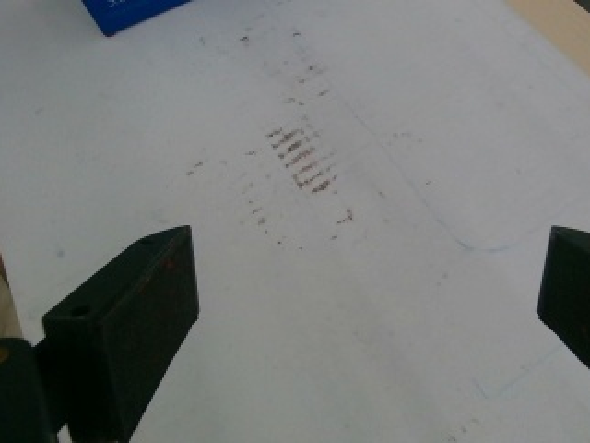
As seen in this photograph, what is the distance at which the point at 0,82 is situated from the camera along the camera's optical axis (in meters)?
0.40

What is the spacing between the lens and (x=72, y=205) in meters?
0.34

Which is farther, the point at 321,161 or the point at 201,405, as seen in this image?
the point at 321,161

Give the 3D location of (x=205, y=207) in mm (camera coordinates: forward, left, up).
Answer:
(326, 70, 11)

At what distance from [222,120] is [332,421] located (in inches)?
10.12

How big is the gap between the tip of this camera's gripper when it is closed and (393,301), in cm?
18.4

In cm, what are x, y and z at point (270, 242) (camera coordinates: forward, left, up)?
(30.9, 1.8, -1.6)

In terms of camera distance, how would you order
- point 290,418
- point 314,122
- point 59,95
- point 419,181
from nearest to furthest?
point 290,418, point 419,181, point 314,122, point 59,95

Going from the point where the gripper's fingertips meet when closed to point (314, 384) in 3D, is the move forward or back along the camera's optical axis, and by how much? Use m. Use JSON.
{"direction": "forward", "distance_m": 0.154}

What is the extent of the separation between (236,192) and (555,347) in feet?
0.85

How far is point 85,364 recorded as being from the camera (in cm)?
6.5

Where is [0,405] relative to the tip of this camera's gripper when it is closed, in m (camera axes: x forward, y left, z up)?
(-0.056, 0.057, -0.015)

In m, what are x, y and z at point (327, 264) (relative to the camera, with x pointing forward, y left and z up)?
(0.297, -0.025, -0.032)

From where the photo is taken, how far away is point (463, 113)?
0.34 metres

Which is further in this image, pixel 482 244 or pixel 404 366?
pixel 482 244

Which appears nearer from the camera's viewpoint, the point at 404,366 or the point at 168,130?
the point at 404,366

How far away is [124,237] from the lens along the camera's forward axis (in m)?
0.32

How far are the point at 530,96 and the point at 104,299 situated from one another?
1.264 ft

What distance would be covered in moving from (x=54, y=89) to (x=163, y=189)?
0.531ft

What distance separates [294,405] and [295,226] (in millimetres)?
127

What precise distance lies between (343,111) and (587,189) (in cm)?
21.0

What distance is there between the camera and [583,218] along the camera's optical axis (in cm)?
29.2

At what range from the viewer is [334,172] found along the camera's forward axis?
1.077 feet

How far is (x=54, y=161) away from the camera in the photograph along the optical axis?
358mm

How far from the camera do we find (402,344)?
26.9 cm

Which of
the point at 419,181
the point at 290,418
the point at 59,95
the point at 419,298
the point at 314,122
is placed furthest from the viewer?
the point at 59,95

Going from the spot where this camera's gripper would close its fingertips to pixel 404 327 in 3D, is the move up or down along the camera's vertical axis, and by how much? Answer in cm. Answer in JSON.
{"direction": "down", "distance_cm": 6.5}
